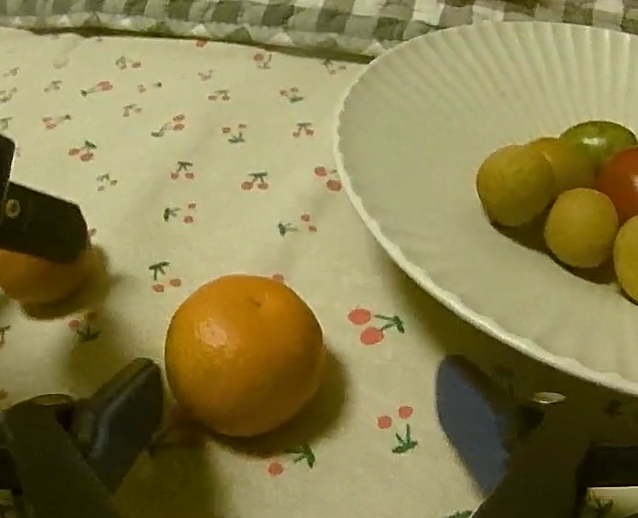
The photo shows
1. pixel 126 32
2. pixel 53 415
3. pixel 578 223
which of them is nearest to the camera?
pixel 53 415

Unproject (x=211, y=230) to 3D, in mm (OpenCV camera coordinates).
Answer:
(-39, -10, 228)

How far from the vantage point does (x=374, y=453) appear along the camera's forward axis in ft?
0.528

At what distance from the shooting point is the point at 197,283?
20.7 cm

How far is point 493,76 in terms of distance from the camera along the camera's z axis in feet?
0.838

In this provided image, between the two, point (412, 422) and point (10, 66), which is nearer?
point (412, 422)

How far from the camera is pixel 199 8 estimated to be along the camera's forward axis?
0.337 metres

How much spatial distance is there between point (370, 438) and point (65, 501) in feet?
0.351

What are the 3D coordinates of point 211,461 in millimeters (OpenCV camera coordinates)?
(-28, 53, 160)

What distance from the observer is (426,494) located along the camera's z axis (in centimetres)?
15.1

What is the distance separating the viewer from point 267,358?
0.151m

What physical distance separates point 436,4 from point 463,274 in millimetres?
196

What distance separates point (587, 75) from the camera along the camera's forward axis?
10.30 inches

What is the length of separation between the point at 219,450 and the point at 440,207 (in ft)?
0.326

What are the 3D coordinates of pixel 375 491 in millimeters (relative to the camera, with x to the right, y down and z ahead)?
(14, 59, 153)

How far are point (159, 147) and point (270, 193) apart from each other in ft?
0.193

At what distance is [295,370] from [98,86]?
23.7 centimetres

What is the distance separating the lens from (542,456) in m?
0.079

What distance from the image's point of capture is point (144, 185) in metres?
0.244

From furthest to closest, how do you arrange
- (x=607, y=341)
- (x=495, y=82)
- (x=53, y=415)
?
(x=495, y=82), (x=607, y=341), (x=53, y=415)

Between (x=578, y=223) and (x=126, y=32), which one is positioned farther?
(x=126, y=32)

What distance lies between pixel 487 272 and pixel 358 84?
3.49 inches

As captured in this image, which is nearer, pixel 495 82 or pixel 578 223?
pixel 578 223
